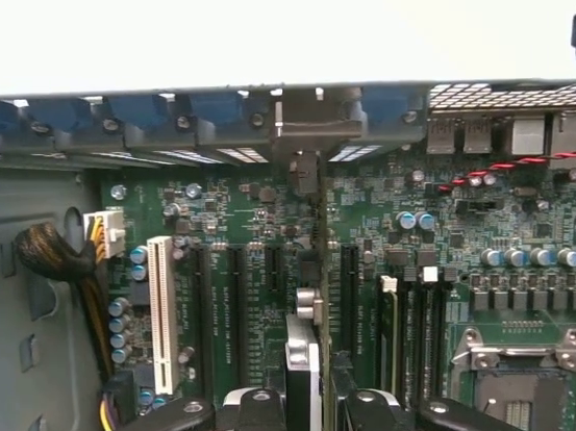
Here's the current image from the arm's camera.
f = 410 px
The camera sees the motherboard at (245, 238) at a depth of 22.4 centimeters.
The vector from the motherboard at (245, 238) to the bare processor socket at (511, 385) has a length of 16.9 centimeters.
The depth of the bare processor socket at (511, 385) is 22.3 centimeters.
